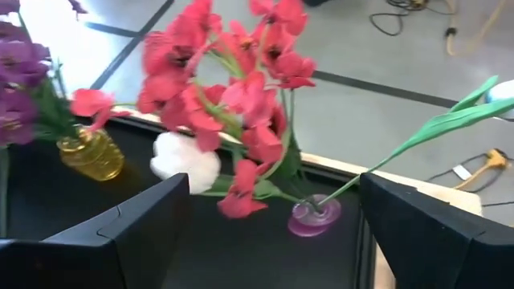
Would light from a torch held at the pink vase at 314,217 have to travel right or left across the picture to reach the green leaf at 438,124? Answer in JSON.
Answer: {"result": "right"}
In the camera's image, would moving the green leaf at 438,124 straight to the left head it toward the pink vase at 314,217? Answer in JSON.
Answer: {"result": "yes"}
